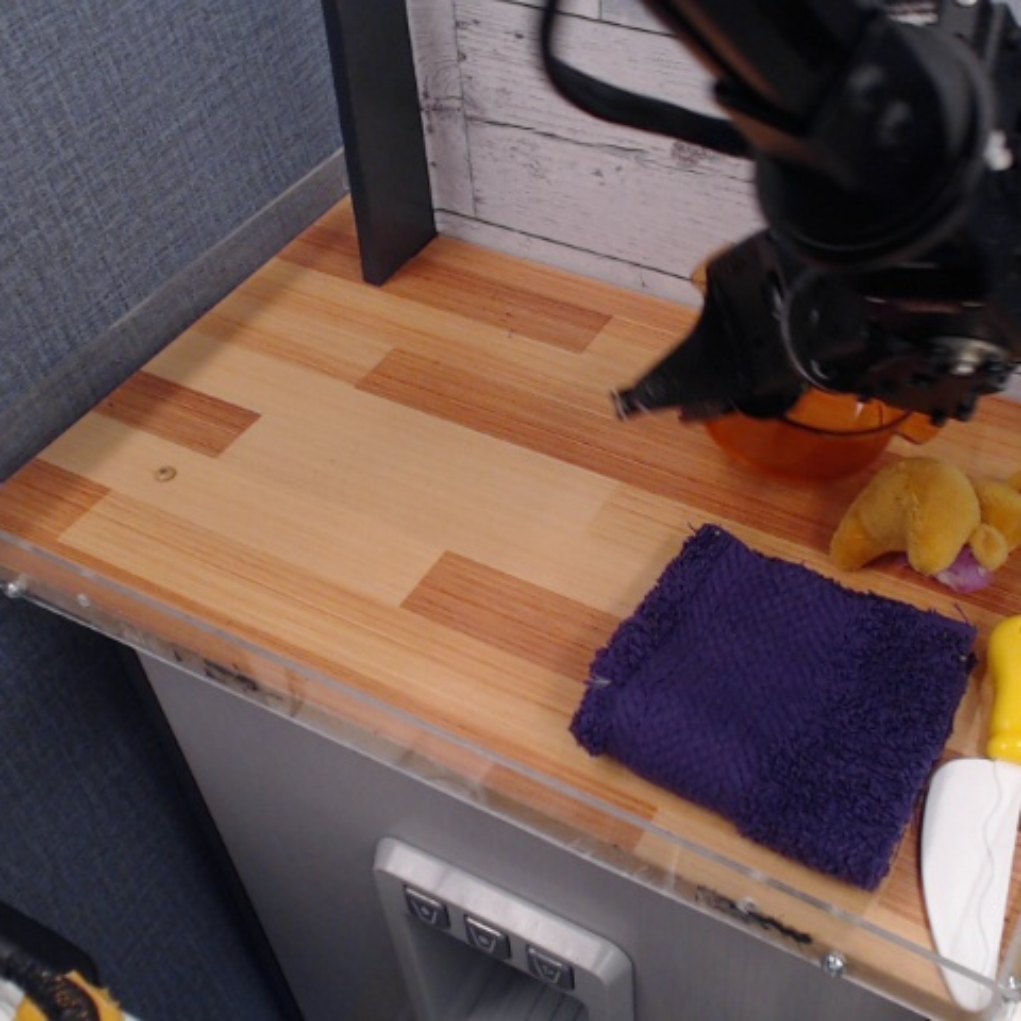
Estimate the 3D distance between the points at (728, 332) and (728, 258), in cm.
2.4
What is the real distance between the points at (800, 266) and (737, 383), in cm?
5.2
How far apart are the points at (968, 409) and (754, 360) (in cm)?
7.8
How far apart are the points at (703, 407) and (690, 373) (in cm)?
3.2
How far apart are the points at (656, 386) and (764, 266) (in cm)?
5.1
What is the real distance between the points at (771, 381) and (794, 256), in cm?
4.5
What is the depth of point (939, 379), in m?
0.332
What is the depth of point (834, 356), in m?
0.361
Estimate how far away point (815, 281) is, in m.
0.373
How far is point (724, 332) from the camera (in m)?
0.413
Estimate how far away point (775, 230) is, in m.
0.376
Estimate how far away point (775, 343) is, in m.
0.393
